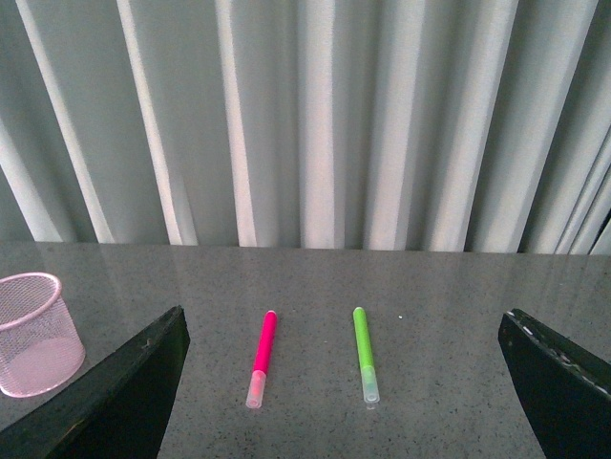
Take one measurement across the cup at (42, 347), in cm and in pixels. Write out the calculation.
Physical size ≈ 12.6 cm
Edges: (42, 273), (42, 393)
Size in pixels = 393 - 273 = 120 px
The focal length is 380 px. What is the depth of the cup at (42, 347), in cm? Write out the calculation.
Depth = focal length * physical size / size in pixels = 380 * 12.6 / 120 = 39.9 cm
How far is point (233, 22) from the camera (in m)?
0.47
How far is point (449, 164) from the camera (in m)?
0.58
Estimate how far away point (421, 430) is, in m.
0.36
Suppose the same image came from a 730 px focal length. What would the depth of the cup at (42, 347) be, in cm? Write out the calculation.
Depth = focal length * physical size / size in pixels = 730 * 12.6 / 120 = 76.7 cm
